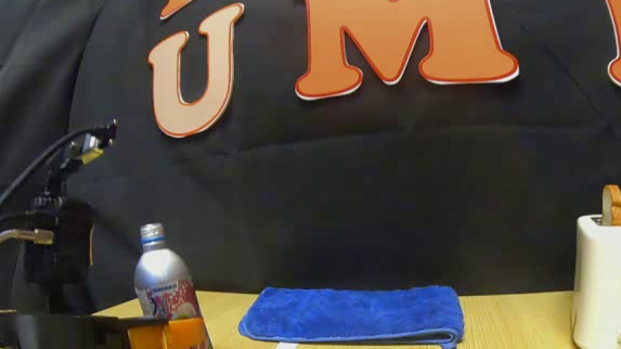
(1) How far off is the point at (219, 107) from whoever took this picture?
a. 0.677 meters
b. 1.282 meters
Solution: a. 0.677 meters
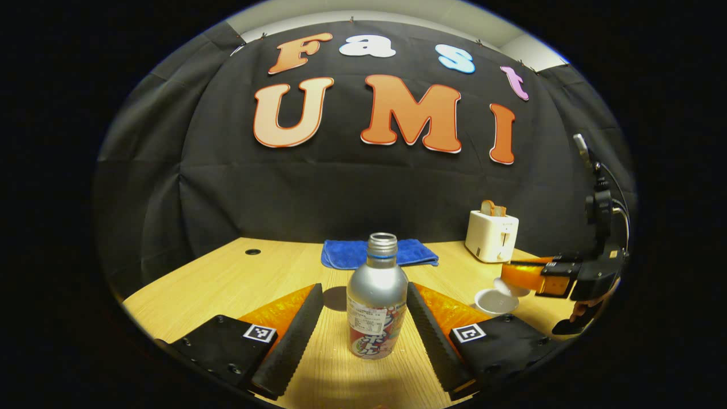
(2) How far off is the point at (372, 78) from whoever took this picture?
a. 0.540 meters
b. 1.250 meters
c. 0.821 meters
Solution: a. 0.540 meters
